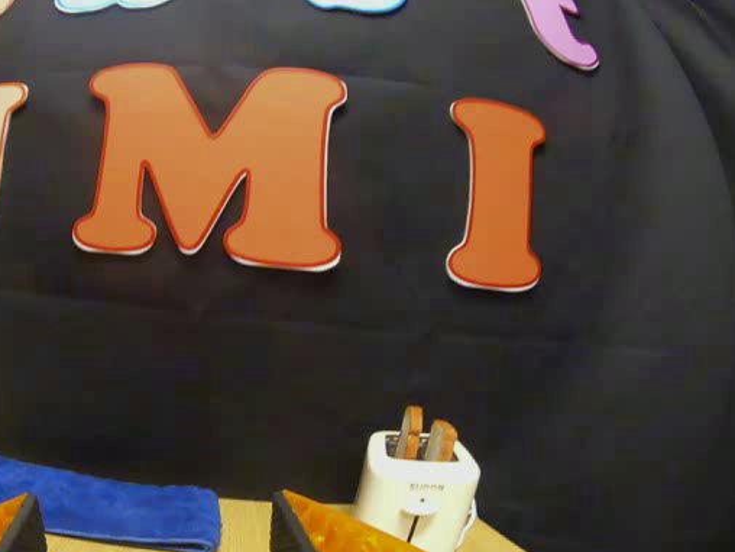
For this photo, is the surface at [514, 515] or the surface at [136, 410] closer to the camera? the surface at [136, 410]
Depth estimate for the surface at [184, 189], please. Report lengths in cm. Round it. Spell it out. fifty-five centimetres
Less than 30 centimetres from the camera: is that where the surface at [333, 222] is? nope
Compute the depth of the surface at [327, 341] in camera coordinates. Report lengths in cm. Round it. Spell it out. fifty-nine centimetres
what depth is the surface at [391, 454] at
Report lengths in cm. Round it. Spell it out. fifty-two centimetres
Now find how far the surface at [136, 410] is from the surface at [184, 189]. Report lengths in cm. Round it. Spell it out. thirty-four centimetres
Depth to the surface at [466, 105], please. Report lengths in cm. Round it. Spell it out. sixty-three centimetres
